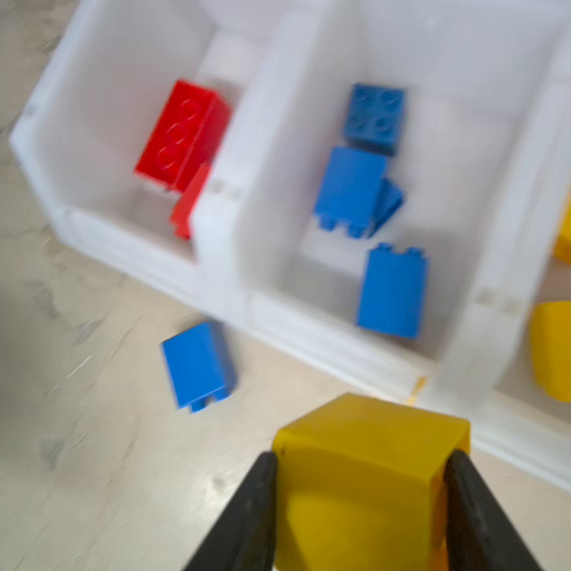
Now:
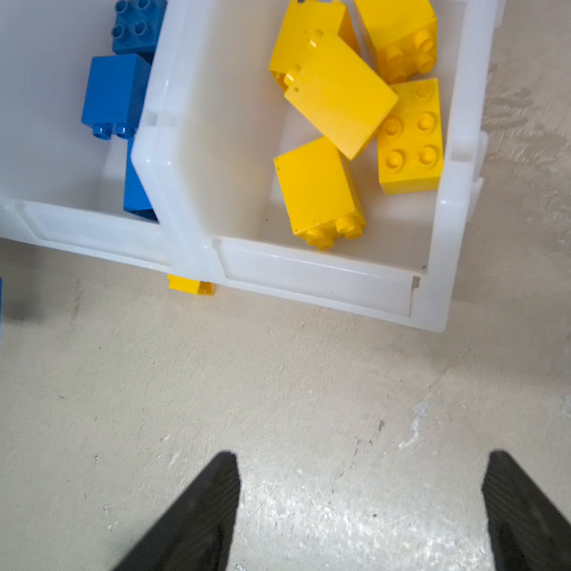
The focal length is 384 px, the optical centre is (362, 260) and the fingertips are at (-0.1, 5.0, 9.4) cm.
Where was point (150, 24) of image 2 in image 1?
[393, 121]
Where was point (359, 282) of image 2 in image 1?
out of view
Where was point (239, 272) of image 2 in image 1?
[493, 436]
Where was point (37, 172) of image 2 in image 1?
[263, 258]
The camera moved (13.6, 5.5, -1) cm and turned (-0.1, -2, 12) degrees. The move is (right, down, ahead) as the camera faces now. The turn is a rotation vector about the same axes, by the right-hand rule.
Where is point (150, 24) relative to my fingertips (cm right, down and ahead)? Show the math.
Match in image 1: (393, 121)
Lens distortion: small
Without the rotation = (393, 121) rotated by (0.1, 2, -12) degrees = (377, 115)
Shift in x = 377 - 150 = 227 px
Pixels from centre = 377 - 362 = 15 px
Depth = (focal length × move right - pixels from centre × move ahead) / shift = (384 × 13.6 - 15 × (-1)) / 227 = (5222.4 - (-15)) / 227 = 5237.4 / 227 = 23.1 cm
Right of the camera ≈ -12.8 cm
Down from the camera ≈ -13.4 cm
From the fingertips = (right, down, depth) - fingertips = (-12.8, -13.4, 23.1) - (-0.1, 5.0, 9.4) = (-12.7, -18.4, 13.7) cm
Would closing now pinch that exact spot? no
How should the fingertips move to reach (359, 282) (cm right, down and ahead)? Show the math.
Match in image 1: out of view, so can't triangulate
Depth by eye ≈ 16.3 cm
Right of the camera = (x - centre x) × depth / focal length = (359 - 362) × 16.3 / 384 = -0.1 cm
Down from the camera = (y - centre y) × depth / focal length = (282 - 260) × 16.3 / 384 = 0.9 cm
From the fingertips = (right, down, depth) - fingertips = (-0.1, 0.9, 16.3) - (-0.1, 5.0, 9.4) = (0.0, -4.1, 6.9) cm
Would closing now pinch that exact spot? no
